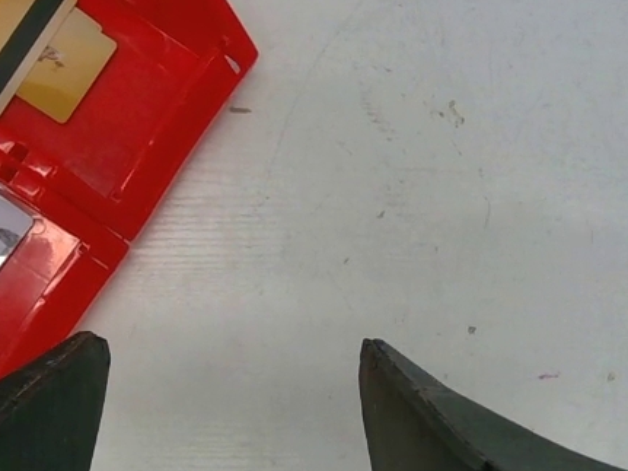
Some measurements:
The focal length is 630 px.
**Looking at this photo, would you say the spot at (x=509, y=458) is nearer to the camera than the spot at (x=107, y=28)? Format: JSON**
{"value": true}

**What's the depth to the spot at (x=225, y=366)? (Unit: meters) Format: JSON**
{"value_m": 0.348}

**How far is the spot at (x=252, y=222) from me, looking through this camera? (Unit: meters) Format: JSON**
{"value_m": 0.358}

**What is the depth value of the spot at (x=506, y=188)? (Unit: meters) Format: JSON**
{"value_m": 0.392}

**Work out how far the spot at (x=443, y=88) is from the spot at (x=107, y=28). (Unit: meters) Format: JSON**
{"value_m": 0.196}

